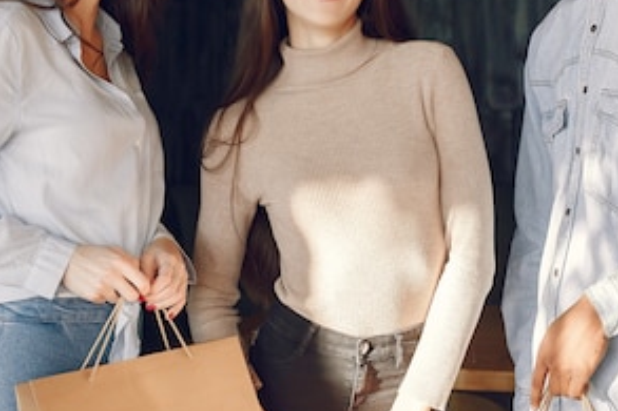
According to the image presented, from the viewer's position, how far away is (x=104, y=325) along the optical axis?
6.62 feet

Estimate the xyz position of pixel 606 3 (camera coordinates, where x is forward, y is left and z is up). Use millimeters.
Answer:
(2026, -391, 266)

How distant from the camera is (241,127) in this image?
220cm

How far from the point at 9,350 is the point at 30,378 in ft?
0.14

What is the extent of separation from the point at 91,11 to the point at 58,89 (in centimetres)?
18

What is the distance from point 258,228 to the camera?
2.31m

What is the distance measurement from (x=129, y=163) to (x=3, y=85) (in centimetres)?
21

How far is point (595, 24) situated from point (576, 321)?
0.40 m

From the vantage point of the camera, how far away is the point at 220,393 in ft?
6.55

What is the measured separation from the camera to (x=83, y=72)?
2016 millimetres

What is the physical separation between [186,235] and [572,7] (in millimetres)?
2498

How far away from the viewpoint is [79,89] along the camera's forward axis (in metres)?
2.00

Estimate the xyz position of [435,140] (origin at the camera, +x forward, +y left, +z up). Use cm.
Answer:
(217, -18, 9)

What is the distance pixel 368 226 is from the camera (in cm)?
213

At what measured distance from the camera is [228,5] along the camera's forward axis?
5.16 meters

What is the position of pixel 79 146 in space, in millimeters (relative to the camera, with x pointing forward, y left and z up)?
(1983, 295, 76)

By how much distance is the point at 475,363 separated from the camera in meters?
3.01

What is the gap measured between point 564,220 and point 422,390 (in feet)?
0.97
